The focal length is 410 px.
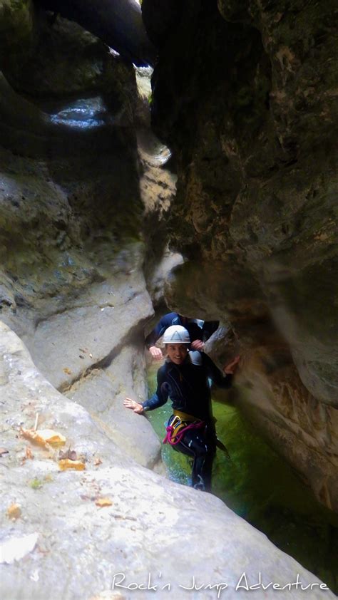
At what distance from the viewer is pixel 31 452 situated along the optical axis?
1.68 meters

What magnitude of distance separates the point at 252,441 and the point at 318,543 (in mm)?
1547

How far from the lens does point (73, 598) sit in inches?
41.2

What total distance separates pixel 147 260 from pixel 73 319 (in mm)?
2411

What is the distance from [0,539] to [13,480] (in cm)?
34

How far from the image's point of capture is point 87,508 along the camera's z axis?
1401 millimetres

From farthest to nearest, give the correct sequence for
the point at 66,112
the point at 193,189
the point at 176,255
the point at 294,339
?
the point at 176,255
the point at 66,112
the point at 193,189
the point at 294,339

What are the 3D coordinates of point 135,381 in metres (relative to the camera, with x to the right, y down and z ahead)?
(-0.38, 0.92, 4.60)

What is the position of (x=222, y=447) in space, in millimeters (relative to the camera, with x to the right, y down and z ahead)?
(523, 1451, 4016)

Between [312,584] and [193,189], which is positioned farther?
[193,189]

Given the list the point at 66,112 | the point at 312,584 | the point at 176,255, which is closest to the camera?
the point at 312,584

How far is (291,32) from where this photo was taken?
1.84 metres

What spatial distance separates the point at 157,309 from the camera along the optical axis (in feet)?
22.7

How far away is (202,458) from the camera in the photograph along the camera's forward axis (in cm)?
375

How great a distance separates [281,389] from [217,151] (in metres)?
2.23

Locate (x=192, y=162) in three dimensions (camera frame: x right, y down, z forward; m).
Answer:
(0.20, -1.18, 3.47)

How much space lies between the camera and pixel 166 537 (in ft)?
4.30

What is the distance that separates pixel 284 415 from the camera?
3.97m

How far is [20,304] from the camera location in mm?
3846

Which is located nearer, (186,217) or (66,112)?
(186,217)

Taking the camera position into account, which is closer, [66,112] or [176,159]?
[176,159]

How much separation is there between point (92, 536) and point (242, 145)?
92.3 inches

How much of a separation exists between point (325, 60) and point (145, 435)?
2.91 m
